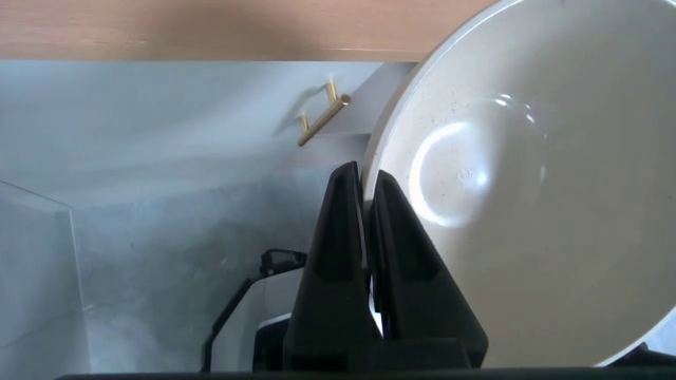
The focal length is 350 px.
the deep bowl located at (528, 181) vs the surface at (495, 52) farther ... the deep bowl located at (528, 181)
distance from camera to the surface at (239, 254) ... 91 centimeters
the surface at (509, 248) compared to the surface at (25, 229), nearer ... the surface at (509, 248)
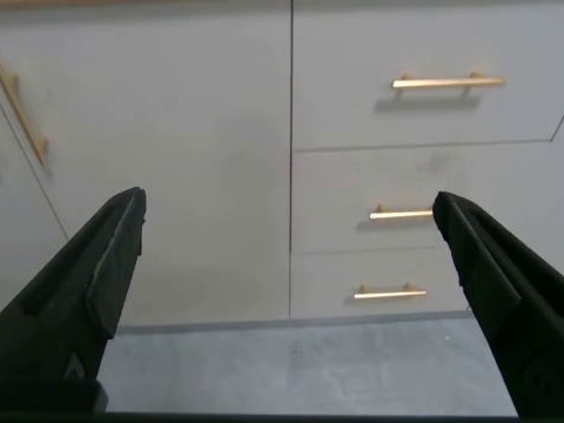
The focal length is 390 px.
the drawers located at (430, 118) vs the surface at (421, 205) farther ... the surface at (421, 205)
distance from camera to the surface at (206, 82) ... 48 centimeters
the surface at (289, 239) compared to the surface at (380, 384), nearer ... the surface at (289, 239)
